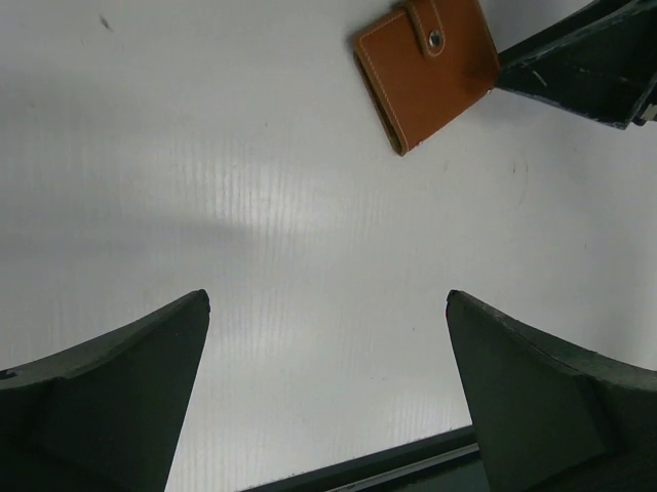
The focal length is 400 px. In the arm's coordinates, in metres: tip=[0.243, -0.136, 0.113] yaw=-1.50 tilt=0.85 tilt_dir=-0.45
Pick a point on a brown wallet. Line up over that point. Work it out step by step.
Brown wallet: pixel (427, 62)
Spot straight below the gripper: (245, 255)
Offset right in the image ≈ 0.119 m
Offset up in the image ≈ 0.117 m
Image right, in the arm's axes = (cos(yaw), sin(yaw)) = (cos(-1.50), sin(-1.50)) = (0.071, -0.997)
Image up, in the arm's axes = (-sin(yaw), cos(yaw)) = (0.997, 0.071)
Move = offset right · image right + offset up · image up = 0.119 · (0.071, -0.997) + 0.117 · (0.997, 0.071) = (0.125, -0.110) m
Goal = tip + move = (0.243, -0.136) + (0.125, -0.110) = (0.368, -0.246) m
Distance to move = √(0.125² + (-0.110)²) = 0.167 m
Already lined up (within 0.02 m)? 0.167 ≥ 0.02, so no
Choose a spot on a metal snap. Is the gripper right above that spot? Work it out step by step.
Metal snap: pixel (434, 36)
Spot straight below the gripper: (245, 255)
Offset right in the image ≈ 0.123 m
Offset up in the image ≈ 0.133 m
Image right, in the arm's axes = (cos(yaw), sin(yaw)) = (cos(-1.50), sin(-1.50)) = (0.071, -0.997)
Image up, in the arm's axes = (-sin(yaw), cos(yaw)) = (0.997, 0.071)
Move = offset right · image right + offset up · image up = 0.123 · (0.071, -0.997) + 0.133 · (0.997, 0.071) = (0.141, -0.113) m
Goal = tip + move = (0.243, -0.136) + (0.141, -0.113) = (0.384, -0.249) m
Distance to move = √(0.141² + (-0.113)²) = 0.181 m
Lined up (within 0.02 m)? 0.181 ≥ 0.02, so no
